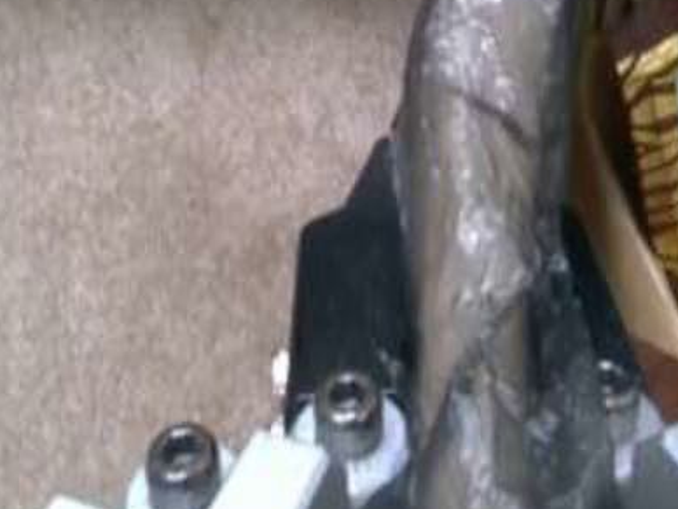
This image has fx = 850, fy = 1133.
> Need depth of pixel <11, 230> from the camera. Use meters.
0.424 metres.
> Find the depth of pixel <201, 264>. Use meters.
0.429 metres.
> Give an estimate of the distance between pixel <201, 264> and pixel <187, 212>. Use meters.
0.023 metres.
